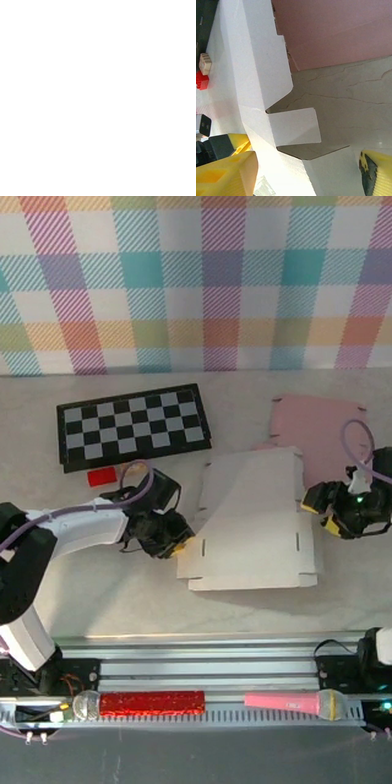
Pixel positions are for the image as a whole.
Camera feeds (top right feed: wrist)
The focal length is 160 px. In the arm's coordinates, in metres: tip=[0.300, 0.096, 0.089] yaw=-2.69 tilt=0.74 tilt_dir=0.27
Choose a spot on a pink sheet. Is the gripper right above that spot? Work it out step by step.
Pink sheet: at (360, 28)
Where the gripper would land: (365, 114)
Error right in the image ≈ -0.012 m
Error up in the image ≈ 0.075 m
Image right, in the arm's axes = (cos(yaw), sin(yaw)) = (cos(-2.69), sin(-2.69)) = (-0.900, -0.436)
Image up, in the arm's axes = (-sin(yaw), cos(yaw)) = (0.436, -0.900)
Move = error right × image right + error up × image up = -0.012 × (-0.900, -0.436) + 0.075 × (0.436, -0.900) = (0.043, -0.062) m
New position = tip + move = (0.300, 0.096) + (0.043, -0.062) = (0.343, 0.034) m
Length of the move = √(0.043² + (-0.062)²) = 0.075 m
Lined up (within 0.02 m)? 0.075 ≥ 0.02, so no
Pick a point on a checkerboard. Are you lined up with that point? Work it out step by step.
Checkerboard: at (203, 24)
Where the gripper would land: (365, 114)
Error right in the image ≈ -0.326 m
Error up in the image ≈ 0.100 m
Image right, in the arm's axes = (cos(yaw), sin(yaw)) = (cos(-2.69), sin(-2.69)) = (-0.900, -0.436)
Image up, in the arm's axes = (-sin(yaw), cos(yaw)) = (0.436, -0.900)
Move = error right × image right + error up × image up = -0.326 × (-0.900, -0.436) + 0.100 × (0.436, -0.900) = (0.337, 0.052) m
New position = tip + move = (0.300, 0.096) + (0.337, 0.052) = (0.637, 0.148) m
Length of the move = √(0.337² + 0.052²) = 0.341 m
Lined up (within 0.02 m)? 0.341 ≥ 0.02, so no
